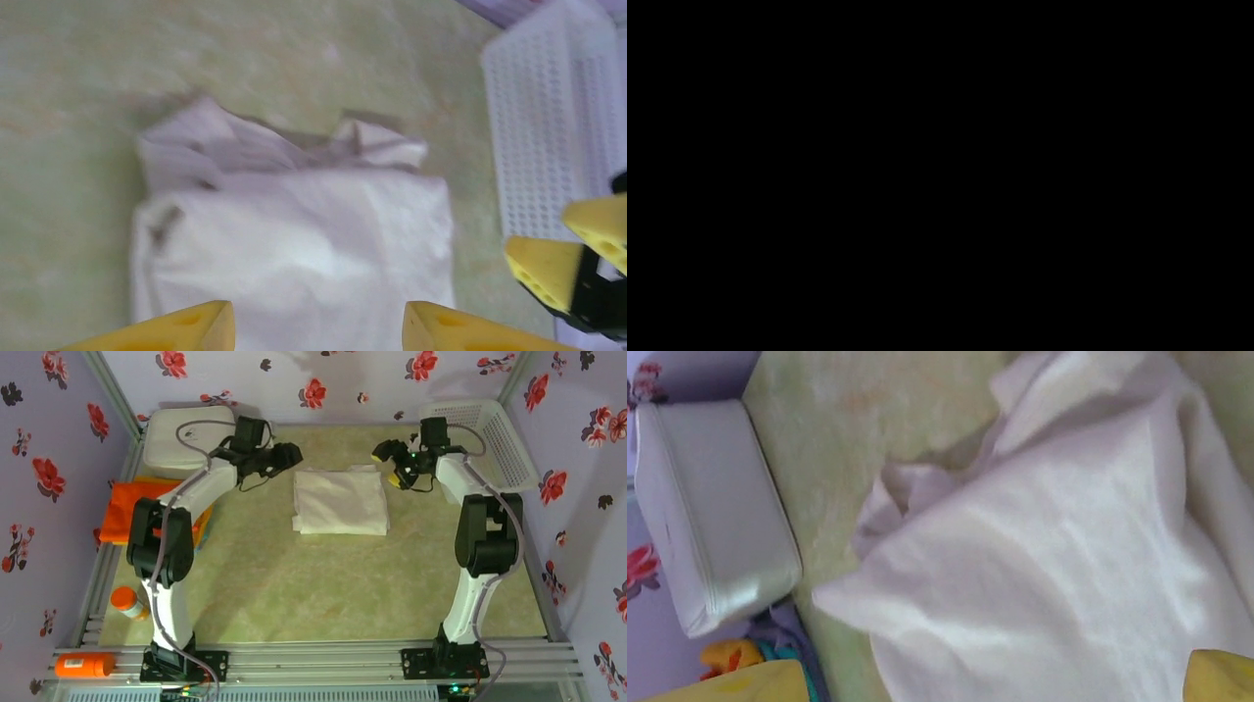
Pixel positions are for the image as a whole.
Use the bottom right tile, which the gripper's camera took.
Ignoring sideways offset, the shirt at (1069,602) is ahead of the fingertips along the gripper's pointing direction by 8.8 centimeters.
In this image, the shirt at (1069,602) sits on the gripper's right.
